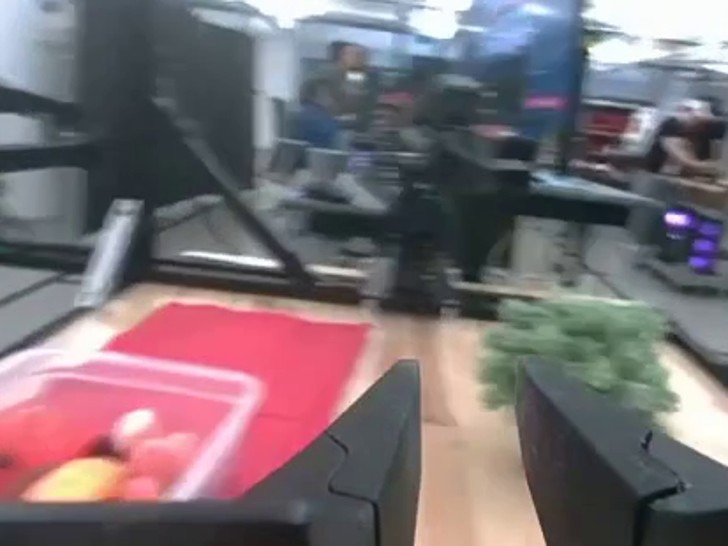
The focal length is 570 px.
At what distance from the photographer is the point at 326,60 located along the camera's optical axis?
12.138 feet

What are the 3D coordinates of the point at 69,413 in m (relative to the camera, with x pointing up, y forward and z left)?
(-0.097, 0.410, 0.203)

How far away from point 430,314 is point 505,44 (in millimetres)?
788

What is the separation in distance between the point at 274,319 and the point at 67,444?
34.4 cm

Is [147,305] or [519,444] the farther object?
[147,305]

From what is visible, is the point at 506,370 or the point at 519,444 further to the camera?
the point at 519,444

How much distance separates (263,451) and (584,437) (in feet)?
1.269

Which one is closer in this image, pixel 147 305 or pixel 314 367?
pixel 314 367

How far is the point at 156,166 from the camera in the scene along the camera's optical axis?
0.748m

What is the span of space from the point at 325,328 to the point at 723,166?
13.848 feet

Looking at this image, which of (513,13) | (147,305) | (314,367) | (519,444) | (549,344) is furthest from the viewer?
(513,13)

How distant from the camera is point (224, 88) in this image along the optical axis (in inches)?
144.76

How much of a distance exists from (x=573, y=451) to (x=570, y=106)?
1222mm

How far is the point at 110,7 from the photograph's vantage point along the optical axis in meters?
0.690

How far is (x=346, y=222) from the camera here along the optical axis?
113.6 cm

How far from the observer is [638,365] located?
371 mm

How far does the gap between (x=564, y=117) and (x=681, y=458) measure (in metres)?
1.222

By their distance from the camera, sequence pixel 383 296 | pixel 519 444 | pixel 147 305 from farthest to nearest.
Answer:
pixel 383 296
pixel 147 305
pixel 519 444

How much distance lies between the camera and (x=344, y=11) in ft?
11.877

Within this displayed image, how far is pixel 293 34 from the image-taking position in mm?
3705

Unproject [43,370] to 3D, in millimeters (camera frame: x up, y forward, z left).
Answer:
(-67, 407, 218)

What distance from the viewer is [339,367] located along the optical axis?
575 mm

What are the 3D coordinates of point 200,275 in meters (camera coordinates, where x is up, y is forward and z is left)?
(-0.004, 0.786, 0.218)
